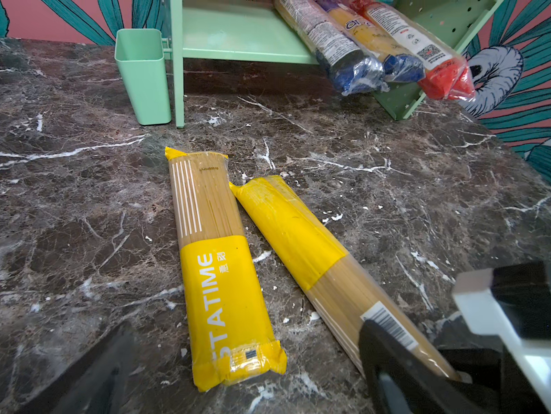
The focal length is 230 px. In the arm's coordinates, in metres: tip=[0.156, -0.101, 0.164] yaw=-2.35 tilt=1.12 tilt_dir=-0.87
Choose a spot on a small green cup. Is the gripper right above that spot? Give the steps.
Small green cup: pixel (142, 75)
Where the gripper would land: (213, 362)
Gap right in the image ~ -0.122 m
Gap up in the image ~ 0.300 m
Image right, in the arm's axes = (cos(yaw), sin(yaw)) = (cos(-2.35), sin(-2.35)) = (-0.703, -0.711)
Image up, in the arm's axes = (-sin(yaw), cos(yaw)) = (0.711, -0.703)
Move = gap right * image right + gap up * image up = -0.122 * (-0.703, -0.711) + 0.300 * (0.711, -0.703) = (0.299, -0.124) m
New position = tip + move = (0.156, -0.101) + (0.299, -0.124) = (0.455, -0.225) m
Length of the move = sqrt(0.299**2 + (-0.124)**2) = 0.324 m
Lined up (within 0.02 m)? 0.324 >= 0.02, so no
